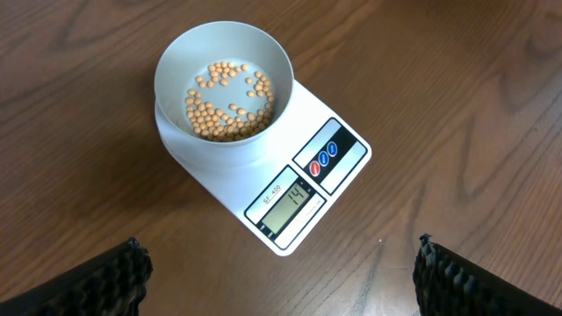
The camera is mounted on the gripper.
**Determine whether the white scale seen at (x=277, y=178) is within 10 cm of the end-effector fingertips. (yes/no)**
No

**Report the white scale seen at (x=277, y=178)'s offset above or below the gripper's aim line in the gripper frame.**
7.4 cm down

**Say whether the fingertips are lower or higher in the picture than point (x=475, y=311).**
Higher

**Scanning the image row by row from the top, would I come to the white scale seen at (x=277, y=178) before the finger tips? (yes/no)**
Yes

